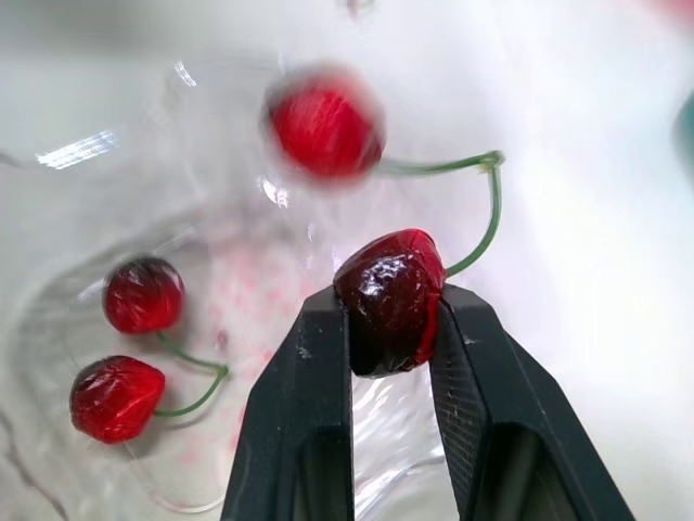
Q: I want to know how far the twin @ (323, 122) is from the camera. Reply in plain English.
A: Around 10.0 centimetres.
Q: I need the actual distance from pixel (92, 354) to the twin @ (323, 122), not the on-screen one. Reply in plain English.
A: 13.7 centimetres or so.
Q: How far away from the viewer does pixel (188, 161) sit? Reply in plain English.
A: The depth is 20.0 centimetres.
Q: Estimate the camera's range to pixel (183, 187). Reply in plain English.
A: Pixel (183, 187) sits about 19.5 centimetres away.
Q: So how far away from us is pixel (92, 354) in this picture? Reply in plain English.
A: Roughly 16.8 centimetres.
